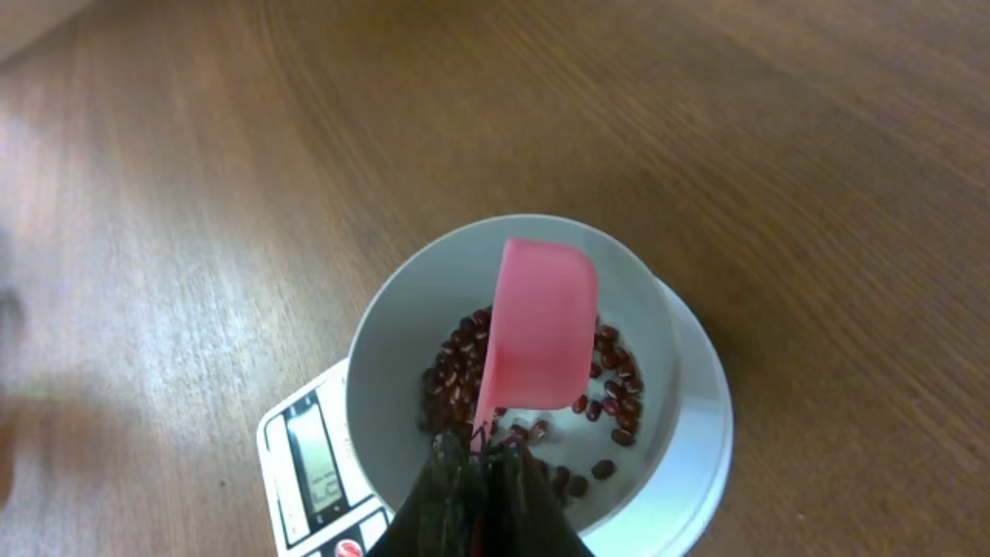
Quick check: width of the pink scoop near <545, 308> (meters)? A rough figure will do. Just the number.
0.02

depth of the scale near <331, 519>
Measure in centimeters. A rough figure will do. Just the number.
23

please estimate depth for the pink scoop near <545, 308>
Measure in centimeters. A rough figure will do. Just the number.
11

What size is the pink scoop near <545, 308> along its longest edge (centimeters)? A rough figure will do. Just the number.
4

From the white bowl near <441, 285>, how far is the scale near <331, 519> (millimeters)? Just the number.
123

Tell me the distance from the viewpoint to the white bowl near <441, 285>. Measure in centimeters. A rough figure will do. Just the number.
22

